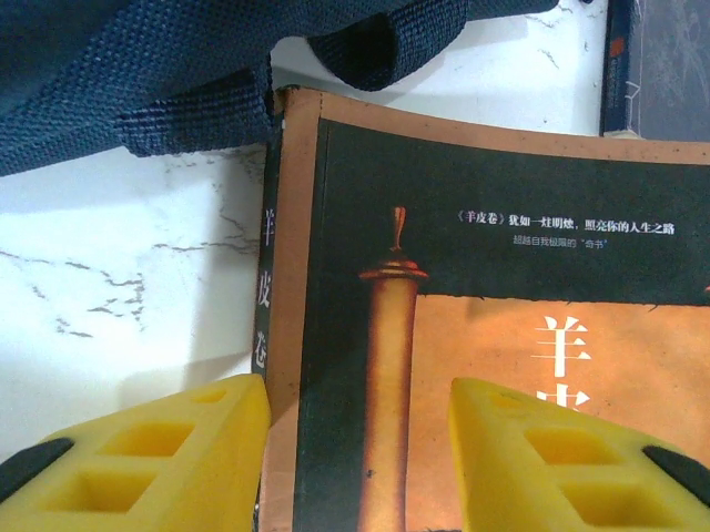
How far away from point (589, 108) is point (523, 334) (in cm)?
11.3

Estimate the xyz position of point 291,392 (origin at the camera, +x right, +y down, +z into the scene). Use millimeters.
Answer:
(-14, 28, 95)

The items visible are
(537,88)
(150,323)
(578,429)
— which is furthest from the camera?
(537,88)

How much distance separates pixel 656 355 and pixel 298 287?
0.093 metres

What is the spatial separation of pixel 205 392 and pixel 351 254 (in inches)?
1.67

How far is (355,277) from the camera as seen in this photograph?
10.0cm

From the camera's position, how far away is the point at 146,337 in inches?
3.59

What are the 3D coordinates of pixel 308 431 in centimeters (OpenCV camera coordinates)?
(-1.0, 3.7, 9.6)

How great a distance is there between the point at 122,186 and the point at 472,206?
0.080 m

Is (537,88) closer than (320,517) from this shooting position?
No

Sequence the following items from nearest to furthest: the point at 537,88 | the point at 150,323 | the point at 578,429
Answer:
the point at 578,429
the point at 150,323
the point at 537,88

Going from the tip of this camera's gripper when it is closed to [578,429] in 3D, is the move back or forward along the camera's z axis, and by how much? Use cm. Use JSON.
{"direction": "back", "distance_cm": 2.7}

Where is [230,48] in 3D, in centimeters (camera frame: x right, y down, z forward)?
(-1.9, -3.3, 6.5)

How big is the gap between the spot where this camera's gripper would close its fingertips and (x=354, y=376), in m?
0.006

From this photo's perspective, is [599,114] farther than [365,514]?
Yes

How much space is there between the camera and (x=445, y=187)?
0.108 meters

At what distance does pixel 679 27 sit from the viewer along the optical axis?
0.604 feet

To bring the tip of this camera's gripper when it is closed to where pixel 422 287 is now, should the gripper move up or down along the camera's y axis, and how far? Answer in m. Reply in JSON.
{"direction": "up", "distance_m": 0.024}

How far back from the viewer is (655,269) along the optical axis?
11.3 centimetres

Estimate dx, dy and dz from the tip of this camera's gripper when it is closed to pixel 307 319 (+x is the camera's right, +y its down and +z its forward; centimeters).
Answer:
(-1.1, -1.7, 0.1)

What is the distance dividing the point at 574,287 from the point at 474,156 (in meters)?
0.043

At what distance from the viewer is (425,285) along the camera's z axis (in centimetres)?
10.6

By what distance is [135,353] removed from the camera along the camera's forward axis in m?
0.090

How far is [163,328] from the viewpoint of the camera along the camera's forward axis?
0.093m

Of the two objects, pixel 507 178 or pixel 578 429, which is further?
pixel 507 178

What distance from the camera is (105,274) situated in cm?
8.7

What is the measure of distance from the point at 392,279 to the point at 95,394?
0.220ft
